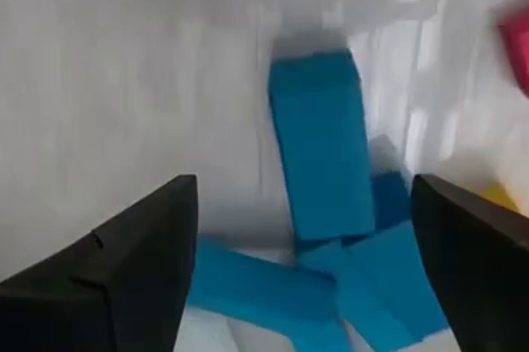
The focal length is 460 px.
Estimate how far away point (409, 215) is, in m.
0.165
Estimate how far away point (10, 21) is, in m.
0.168
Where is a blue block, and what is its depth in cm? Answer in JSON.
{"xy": [314, 84], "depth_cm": 14.9}
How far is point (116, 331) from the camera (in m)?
0.067
